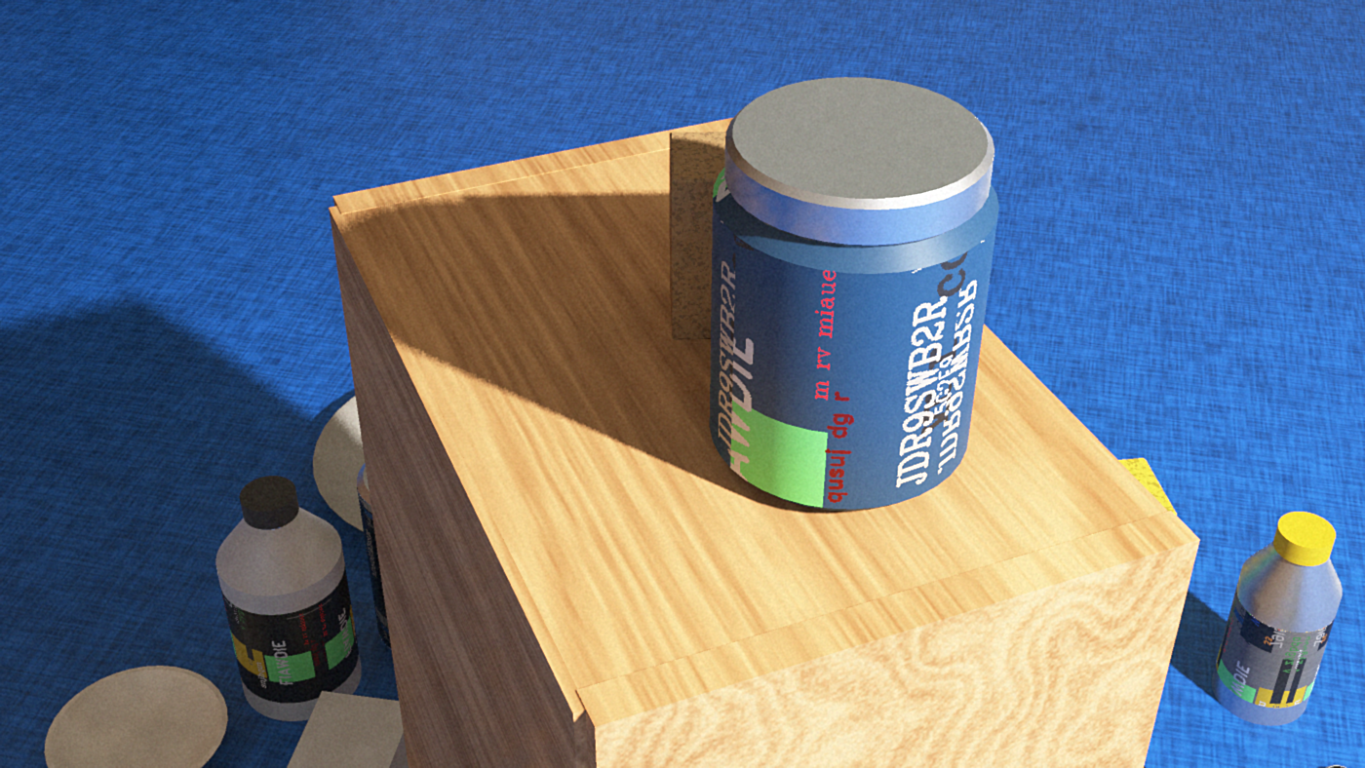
estimated 3D distance, the spot at (10,393) to the jar @ (849,289) (inches)	36.7
depth of the spot at (290,482) (inches)	36.2
camera-to-bottle @ (287,603) distance (inches)	36.0
depth offset the spot at (113,698) relative to the jar @ (849,289) (inches)	20.2
point-to-point distance the spot at (185,751)–the bottle @ (287,603) (inches)	4.4
the spot at (185,751) distance from lens (inches)	37.2
estimated depth of the spot at (270,205) (inches)	56.5
